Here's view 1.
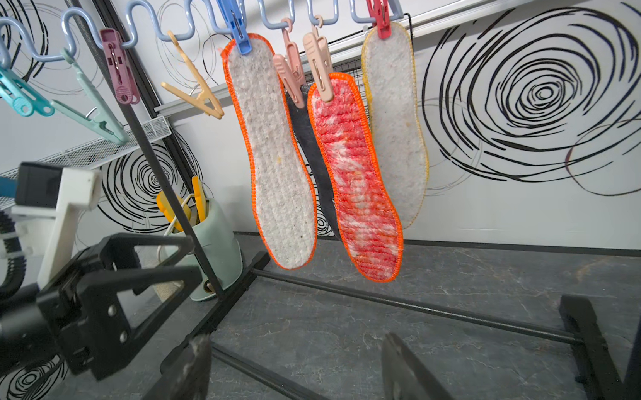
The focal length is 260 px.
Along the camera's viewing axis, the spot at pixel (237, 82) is 24.7 cm out.
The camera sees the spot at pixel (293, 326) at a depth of 48.4 cm.
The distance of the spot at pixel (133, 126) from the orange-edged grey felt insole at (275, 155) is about 28.2 cm.
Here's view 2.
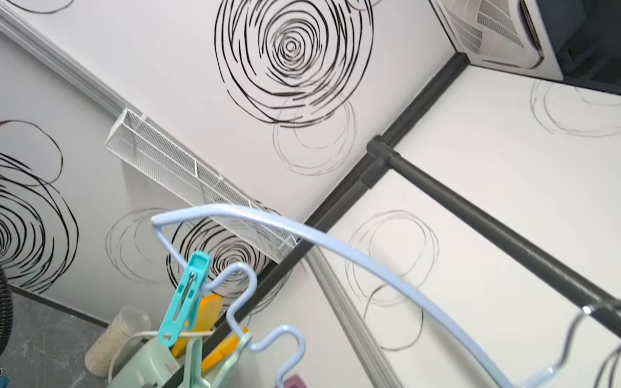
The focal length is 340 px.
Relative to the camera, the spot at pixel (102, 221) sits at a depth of 67.7 cm.
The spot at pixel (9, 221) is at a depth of 60.8 cm.
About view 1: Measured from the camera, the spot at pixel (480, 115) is 48.7 cm away.
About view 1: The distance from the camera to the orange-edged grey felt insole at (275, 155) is 27.3 cm.
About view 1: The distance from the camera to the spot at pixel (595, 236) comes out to 49.3 cm.
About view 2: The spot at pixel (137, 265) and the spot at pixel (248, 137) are 37.4 cm apart.
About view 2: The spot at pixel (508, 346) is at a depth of 50.0 cm.
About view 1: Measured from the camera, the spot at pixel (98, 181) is 20.2 cm away.
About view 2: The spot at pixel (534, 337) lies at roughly 48.7 cm from the camera.
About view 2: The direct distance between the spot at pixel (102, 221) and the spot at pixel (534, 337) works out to 77.1 cm.
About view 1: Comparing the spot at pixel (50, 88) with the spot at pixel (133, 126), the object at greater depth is the spot at pixel (50, 88).
